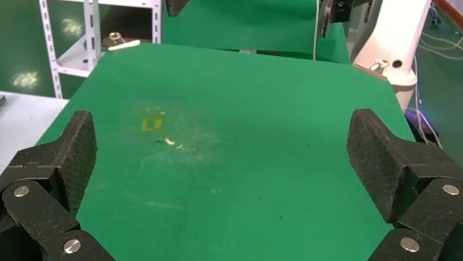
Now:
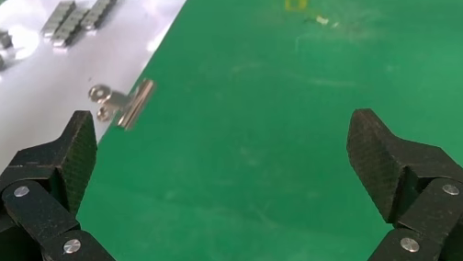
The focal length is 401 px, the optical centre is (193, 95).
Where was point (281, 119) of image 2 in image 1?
[110, 242]
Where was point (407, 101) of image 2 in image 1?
[219, 223]
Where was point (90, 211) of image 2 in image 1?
out of view
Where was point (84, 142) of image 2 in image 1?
on the gripper
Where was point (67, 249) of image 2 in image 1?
on the gripper
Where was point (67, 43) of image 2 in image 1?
out of view
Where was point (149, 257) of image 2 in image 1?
out of view
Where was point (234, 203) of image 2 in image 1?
out of view
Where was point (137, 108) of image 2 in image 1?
out of view
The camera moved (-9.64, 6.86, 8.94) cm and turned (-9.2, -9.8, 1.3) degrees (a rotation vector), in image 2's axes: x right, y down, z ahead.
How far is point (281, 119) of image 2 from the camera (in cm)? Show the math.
Match in image 1: (110, 242)
Lens distortion: small
Without the rotation = (110, 242) rotated by (9.2, 9.8, -1.3) degrees = (184, 171)
Shift in x = 184 - 281 = -97 px
Pixels from centre = 184 - 193 = -9 px
Depth = (focal length * move right - pixels from centre * move ahead) / shift = (401 * (-9.64) - (-9) * 8.94) / (-97) = (-3865.64 - (-80.46)) / (-97) = -3785.18 / (-97) = 39.0 cm
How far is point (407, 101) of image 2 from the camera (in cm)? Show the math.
Match in image 1: (219, 223)
Lens distortion: small
Without the rotation = (219, 223) rotated by (9.2, 9.8, -1.3) degrees = (289, 156)
Shift in x = 289 - 407 = -118 px
Pixels from centre = 289 - 193 = 96 px
Depth = (focal length * move right - pixels from centre * move ahead) / shift = (401 * (-9.64) - 96 * 8.94) / (-118) = (-3865.64 - 858.24) / (-118) = -4723.88 / (-118) = 40.0 cm
